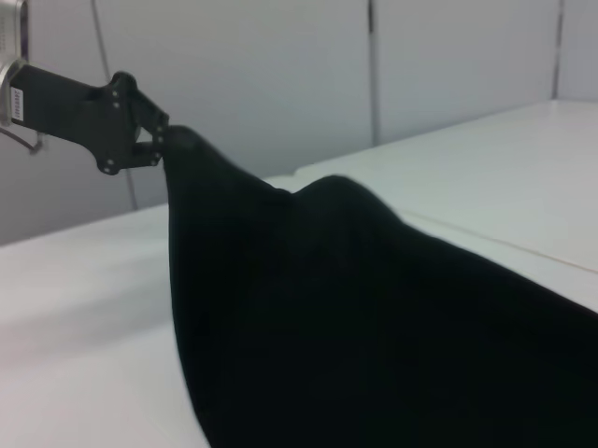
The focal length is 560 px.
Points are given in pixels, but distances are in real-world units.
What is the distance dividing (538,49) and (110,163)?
878mm

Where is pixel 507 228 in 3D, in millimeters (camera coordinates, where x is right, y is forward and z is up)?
(195, 546, -3)

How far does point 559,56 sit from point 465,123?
0.212 metres

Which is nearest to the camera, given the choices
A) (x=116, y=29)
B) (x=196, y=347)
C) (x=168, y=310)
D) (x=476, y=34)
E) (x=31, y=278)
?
(x=196, y=347)

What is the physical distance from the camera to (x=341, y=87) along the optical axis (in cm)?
91.9

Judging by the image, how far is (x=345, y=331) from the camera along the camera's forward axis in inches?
15.16

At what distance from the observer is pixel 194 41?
31.89 inches

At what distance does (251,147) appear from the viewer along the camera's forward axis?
897 millimetres

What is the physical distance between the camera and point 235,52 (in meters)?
0.836

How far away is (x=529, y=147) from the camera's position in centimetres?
82.5

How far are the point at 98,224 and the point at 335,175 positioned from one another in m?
0.313

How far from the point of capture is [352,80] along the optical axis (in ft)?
3.028

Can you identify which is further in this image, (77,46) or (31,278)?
(77,46)

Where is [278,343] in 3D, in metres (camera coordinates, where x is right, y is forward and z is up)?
(-0.017, 0.380, -0.079)

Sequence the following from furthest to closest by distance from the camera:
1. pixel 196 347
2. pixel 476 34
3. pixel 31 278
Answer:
pixel 476 34
pixel 31 278
pixel 196 347

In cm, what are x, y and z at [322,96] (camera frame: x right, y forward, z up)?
(2.9, 91.2, 20.8)

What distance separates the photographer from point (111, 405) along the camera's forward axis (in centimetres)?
35.1

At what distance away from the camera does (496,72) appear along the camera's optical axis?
1.033 meters

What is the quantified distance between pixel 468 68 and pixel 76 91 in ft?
2.470

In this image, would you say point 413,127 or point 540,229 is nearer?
point 540,229

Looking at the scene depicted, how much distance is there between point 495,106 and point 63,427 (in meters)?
0.943

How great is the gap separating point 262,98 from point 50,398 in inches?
23.74

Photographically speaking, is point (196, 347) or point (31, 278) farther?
point (31, 278)
